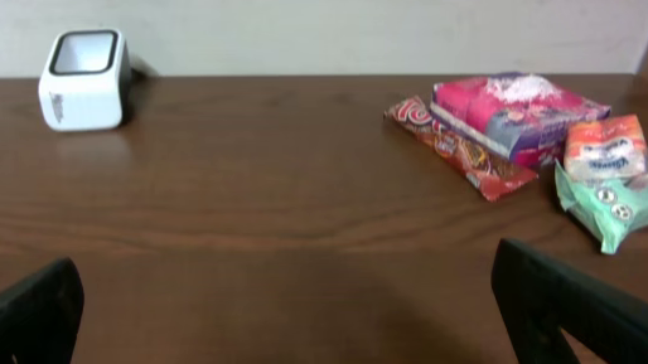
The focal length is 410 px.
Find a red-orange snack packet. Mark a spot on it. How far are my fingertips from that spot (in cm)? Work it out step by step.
Where the fingertips would meet: at (273, 285), depth ≈ 9.5 cm
Red-orange snack packet: at (496, 175), depth ≈ 37.3 cm
Ahead = object depth - fingertip depth = 37.3 - 9.5 = 27.8 cm
Right of the fingertips ≈ 20.3 cm
Down from the fingertips ≈ 0.2 cm
Total distance = sqrt(ahead^2 + right^2 + down^2) = sqrt(27.8^2 + 20.3^2 + 0.2^2) = 34.4 cm
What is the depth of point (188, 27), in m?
0.578
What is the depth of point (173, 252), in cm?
32.0
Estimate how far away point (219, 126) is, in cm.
49.0
